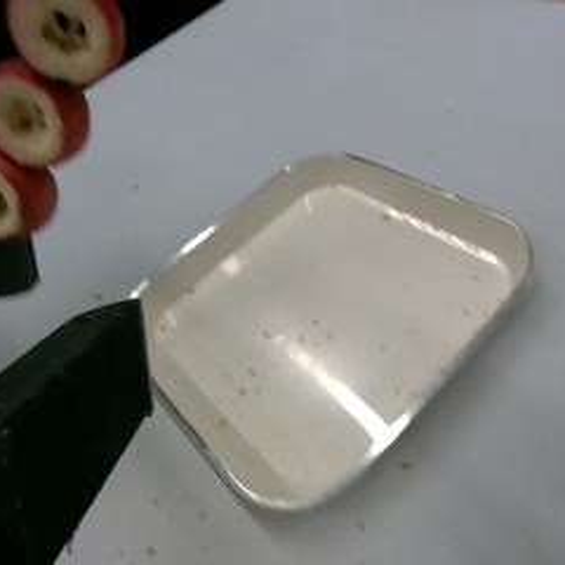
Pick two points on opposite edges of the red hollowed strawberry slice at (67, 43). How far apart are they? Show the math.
Physical size ≈ 2.9 cm
Opposite edges: (15, 43), (123, 43)
Size in the image = 123 - 15 = 108 px
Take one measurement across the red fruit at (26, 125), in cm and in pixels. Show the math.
Physical size ≈ 2.8 cm
Opposite edges: (10, 157), (51, 80)
Size in the image = sqrt((51 - 10)^2 + (157 - 80)^2) = 87 px
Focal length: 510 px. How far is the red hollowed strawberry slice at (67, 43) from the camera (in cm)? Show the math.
Distance from the camera = focal length * physical size / size in the image = 510 * 2.9 / 108 = 13.7 cm
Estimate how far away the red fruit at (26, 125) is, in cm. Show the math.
Distance from the camera = focal length * physical size / size in the image = 510 * 2.8 / 87 = 16.4 cm
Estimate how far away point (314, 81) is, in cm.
38.2
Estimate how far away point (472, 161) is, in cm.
27.4
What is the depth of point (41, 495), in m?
0.064
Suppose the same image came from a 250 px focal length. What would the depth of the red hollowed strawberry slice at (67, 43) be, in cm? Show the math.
Distance from the camera = focal length * physical size / size in the image = 250 * 2.9 / 108 = 6.7 cm
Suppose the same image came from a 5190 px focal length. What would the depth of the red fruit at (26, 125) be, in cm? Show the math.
Distance from the camera = focal length * physical size / size in the image = 5190 * 2.8 / 87 = 167.0 cm
